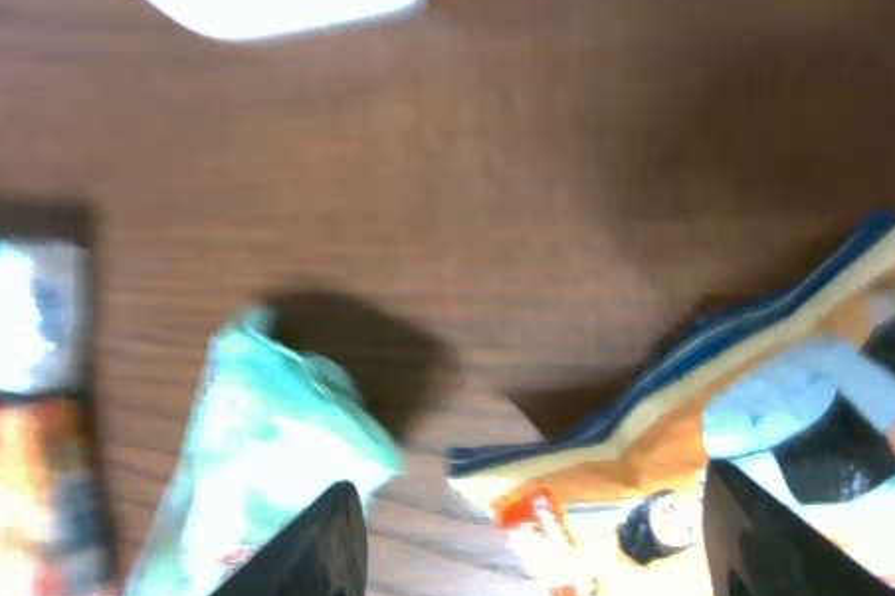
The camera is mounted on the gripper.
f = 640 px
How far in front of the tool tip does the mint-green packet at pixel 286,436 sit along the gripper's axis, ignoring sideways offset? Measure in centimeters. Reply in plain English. 6.7 cm along the approach axis.
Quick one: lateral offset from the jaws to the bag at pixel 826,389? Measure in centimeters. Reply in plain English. That's 7.2 cm to the right.
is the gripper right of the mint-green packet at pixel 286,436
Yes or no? yes
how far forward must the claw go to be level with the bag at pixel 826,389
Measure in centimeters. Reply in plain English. 5.4 cm ahead.
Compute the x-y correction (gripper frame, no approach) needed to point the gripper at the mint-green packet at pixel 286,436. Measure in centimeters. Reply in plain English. You'd move 6.1 cm to the left and 3.4 cm down.
